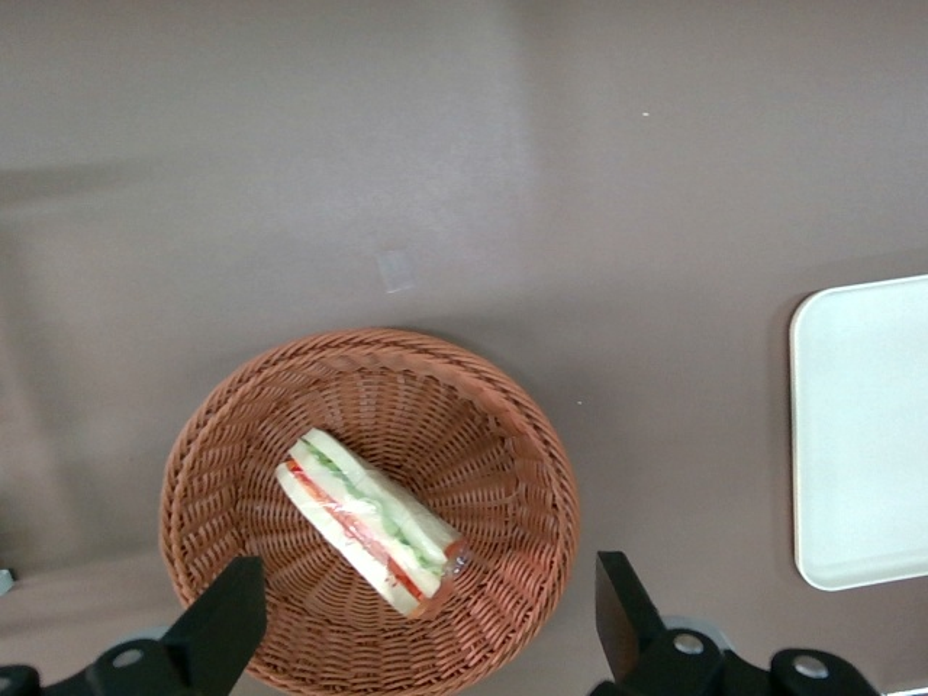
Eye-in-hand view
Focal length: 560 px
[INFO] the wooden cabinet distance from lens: no wooden cabinet visible
[INFO] wrapped sandwich (x, y): (x=373, y=521)
